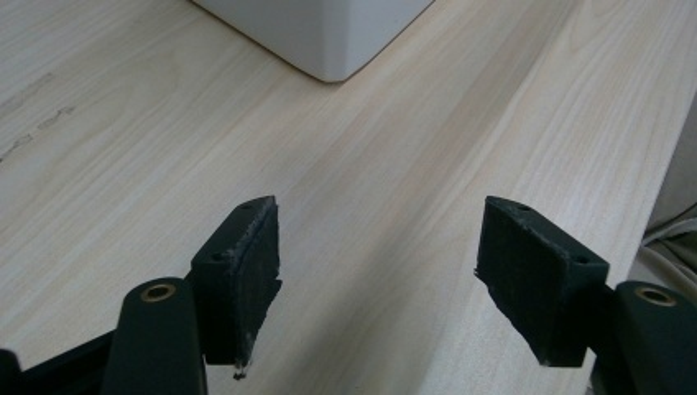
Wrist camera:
Ranking the surface at (91,23) and the surface at (138,242) by distance from the camera, which comes out farther?
A: the surface at (138,242)
B: the surface at (91,23)
B

The surface at (125,48) nearer to the lens than the surface at (262,338)?
A: No
B: Yes
A

How far away does the surface at (74,28) sit from the point where this was shot?
A: 20.2 centimeters
B: 10.0 centimeters
A

Tell me how far into the scene the surface at (168,122) sits, measured from the camera.
A: 10.0 centimeters
B: 3.2 centimeters
C: 17.8 centimeters
D: 5.6 centimeters
C

What's the z-distance of the surface at (60,297) from the camera?
A: 6.9 centimeters
B: 14.2 centimeters
B

distance the surface at (74,28) and the surface at (91,23)
[centimetres]
0.9 centimeters

